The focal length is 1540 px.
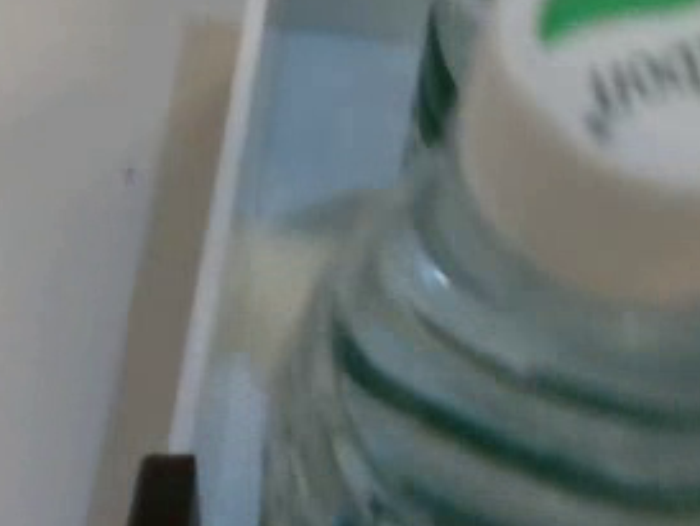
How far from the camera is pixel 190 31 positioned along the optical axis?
386mm

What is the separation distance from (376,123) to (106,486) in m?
0.111

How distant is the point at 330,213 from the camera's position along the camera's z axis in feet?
1.159

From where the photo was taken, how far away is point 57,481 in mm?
314

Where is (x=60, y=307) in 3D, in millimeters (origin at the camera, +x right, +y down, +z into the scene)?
(-64, 10, 337)

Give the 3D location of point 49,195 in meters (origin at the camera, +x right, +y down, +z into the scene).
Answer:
(-0.070, -0.016, 0.354)

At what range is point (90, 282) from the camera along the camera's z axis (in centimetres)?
34.2

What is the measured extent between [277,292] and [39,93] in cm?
8.2

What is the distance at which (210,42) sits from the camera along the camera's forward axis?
15.15 inches

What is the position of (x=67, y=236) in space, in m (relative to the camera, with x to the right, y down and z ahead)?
(-0.064, -0.006, 0.348)

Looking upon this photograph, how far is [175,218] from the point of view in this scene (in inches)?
13.92

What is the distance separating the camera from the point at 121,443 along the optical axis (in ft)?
1.051

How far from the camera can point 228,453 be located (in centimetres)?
31.4

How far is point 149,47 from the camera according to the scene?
0.382 meters

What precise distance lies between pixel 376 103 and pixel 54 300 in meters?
0.092

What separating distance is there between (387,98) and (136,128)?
0.200ft
